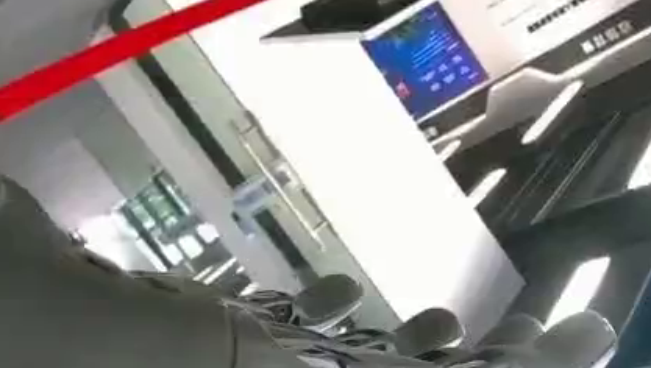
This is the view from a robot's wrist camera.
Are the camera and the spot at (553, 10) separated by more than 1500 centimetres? no
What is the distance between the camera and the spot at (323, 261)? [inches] The camera is separated from the spot at (323, 261) by 144.4 inches.
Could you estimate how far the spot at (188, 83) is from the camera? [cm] Along the camera's viewing axis, the spot at (188, 83) is 362.2 centimetres out.
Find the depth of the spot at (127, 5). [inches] The camera sees the spot at (127, 5) at a depth of 143.5 inches.
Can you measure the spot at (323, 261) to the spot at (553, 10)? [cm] The straight-line distance between the spot at (323, 261) and the spot at (553, 10) is 431.9 centimetres.
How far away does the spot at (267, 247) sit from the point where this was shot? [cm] In this image, the depth of the spot at (267, 247) is roughly 393.0 centimetres.
